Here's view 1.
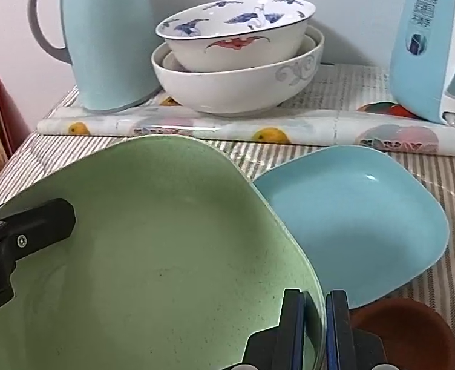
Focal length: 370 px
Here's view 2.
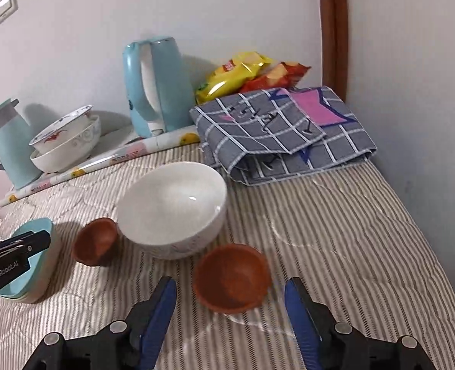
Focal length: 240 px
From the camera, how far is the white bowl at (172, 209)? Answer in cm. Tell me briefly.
Looks like 28.2 centimeters.
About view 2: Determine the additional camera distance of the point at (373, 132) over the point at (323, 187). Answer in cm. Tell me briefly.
The point at (373, 132) sits 16.5 centimeters further back.
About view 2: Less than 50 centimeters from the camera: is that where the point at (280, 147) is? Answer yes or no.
yes
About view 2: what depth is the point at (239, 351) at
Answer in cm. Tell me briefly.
Somewhere near 16.8 centimeters.
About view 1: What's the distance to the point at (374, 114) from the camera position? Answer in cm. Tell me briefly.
Maybe 36.3 centimeters.
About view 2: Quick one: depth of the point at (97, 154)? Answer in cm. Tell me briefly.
I'd estimate 48.2 centimeters.
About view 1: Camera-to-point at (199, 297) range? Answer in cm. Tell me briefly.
It's 15.5 centimeters away.
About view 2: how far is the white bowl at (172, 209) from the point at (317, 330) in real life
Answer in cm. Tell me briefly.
roughly 24.1 centimeters
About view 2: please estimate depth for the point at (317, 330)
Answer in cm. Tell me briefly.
Depth: 6.2 centimeters.
